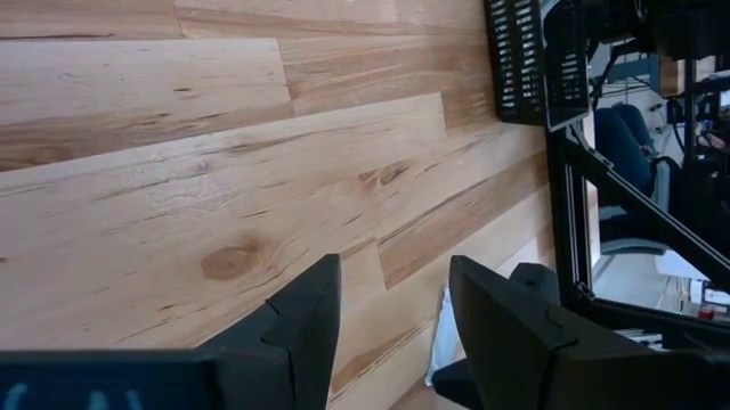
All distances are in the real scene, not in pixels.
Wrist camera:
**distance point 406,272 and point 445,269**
5.2 cm

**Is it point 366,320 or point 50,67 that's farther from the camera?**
point 366,320

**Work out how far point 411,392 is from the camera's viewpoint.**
30.2 cm

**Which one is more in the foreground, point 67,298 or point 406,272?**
point 67,298

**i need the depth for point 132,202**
16.1 cm

